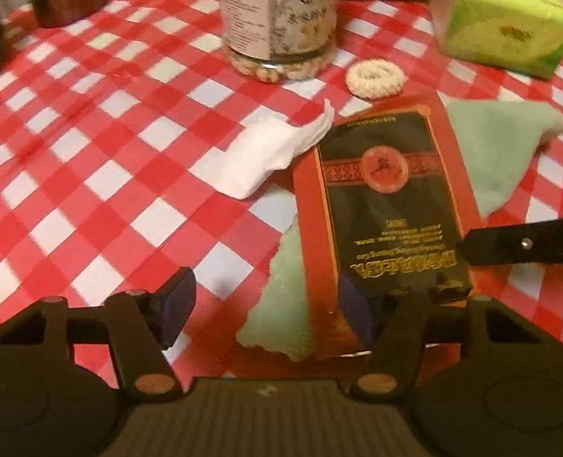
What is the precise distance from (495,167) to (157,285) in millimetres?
228

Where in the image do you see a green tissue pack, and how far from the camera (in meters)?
(504, 13), 0.255 meters

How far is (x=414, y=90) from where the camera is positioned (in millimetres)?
295

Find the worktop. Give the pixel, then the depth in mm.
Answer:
(83, 145), 264 mm

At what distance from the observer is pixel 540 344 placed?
0.218 ft

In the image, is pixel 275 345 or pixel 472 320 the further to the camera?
pixel 275 345

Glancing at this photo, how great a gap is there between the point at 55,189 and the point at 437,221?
260 millimetres

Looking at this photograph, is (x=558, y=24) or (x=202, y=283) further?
(x=558, y=24)

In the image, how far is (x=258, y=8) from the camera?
0.796ft

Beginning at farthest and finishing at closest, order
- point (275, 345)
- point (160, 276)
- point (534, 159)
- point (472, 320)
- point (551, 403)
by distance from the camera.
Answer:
point (534, 159) > point (160, 276) > point (275, 345) > point (472, 320) > point (551, 403)

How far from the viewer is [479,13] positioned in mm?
262

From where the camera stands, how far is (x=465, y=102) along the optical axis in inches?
9.35

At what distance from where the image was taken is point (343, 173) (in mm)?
218

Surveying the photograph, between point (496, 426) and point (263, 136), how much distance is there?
0.22 metres

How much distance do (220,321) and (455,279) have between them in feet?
0.43

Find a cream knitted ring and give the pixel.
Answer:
[375, 79]

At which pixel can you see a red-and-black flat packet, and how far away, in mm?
(384,207), 209 mm

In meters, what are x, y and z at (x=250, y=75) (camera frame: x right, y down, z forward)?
(-0.026, -0.128, 0.300)

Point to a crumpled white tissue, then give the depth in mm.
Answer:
[267,156], 234 mm

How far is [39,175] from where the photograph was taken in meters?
0.25

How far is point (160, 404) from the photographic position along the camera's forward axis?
0.06 meters

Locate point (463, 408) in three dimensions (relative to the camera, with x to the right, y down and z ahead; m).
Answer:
(0.031, 0.031, 0.054)
